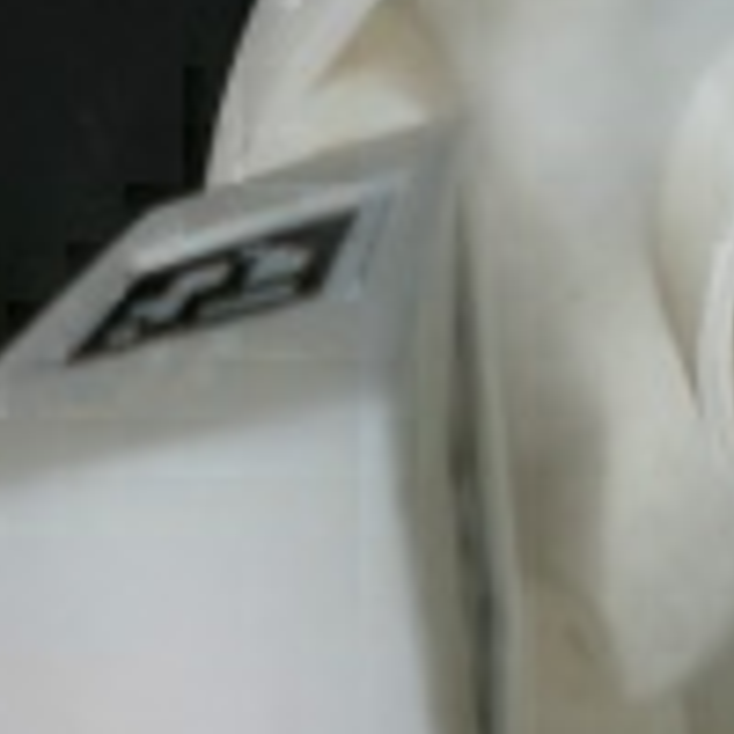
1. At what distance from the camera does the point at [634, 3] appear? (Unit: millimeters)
Maybe 155 millimeters.
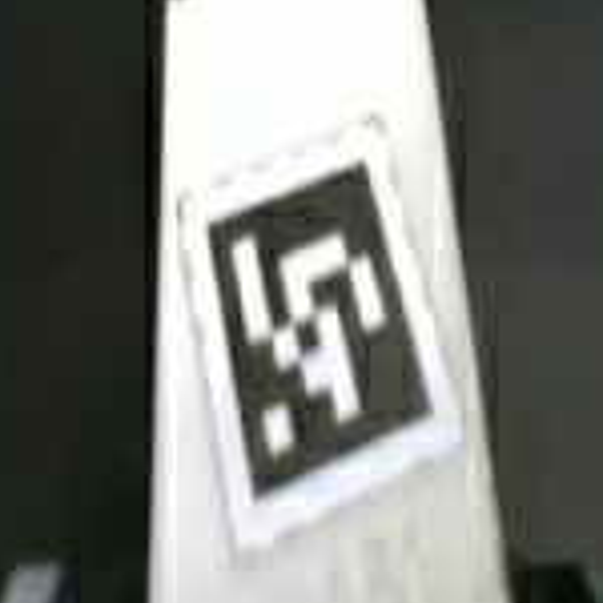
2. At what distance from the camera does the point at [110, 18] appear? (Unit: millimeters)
Maybe 126 millimeters.
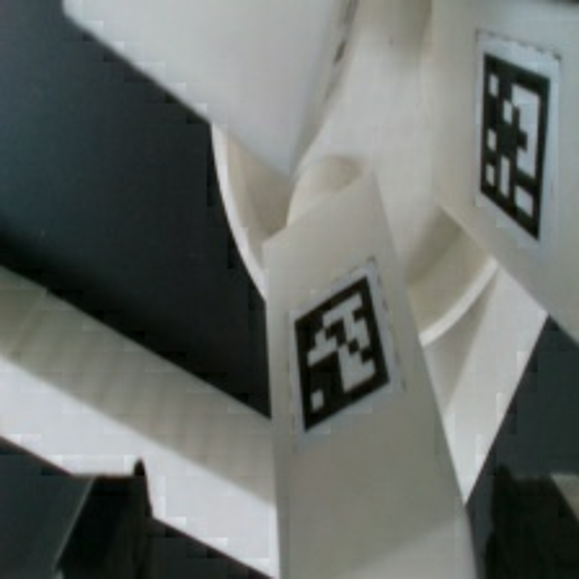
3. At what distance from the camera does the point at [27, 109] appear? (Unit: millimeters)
Maybe 153 millimeters.
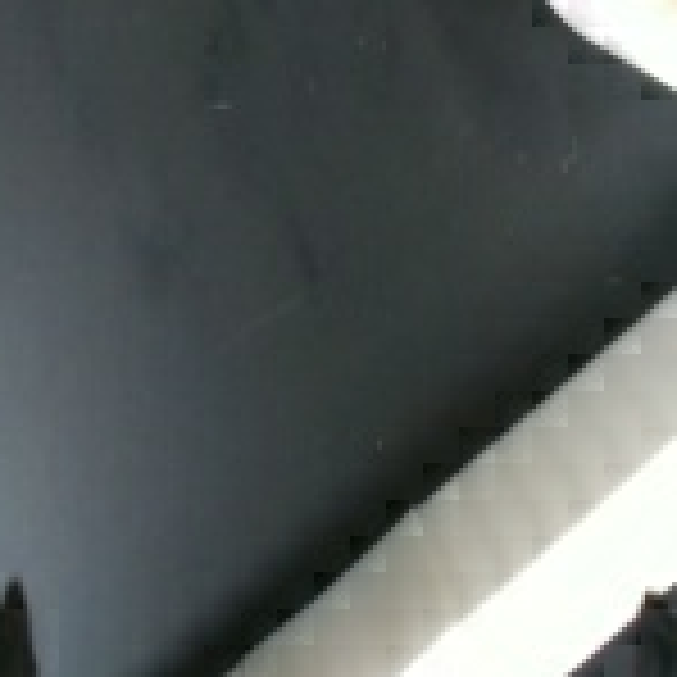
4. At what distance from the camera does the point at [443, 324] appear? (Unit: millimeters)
Maybe 183 millimeters.
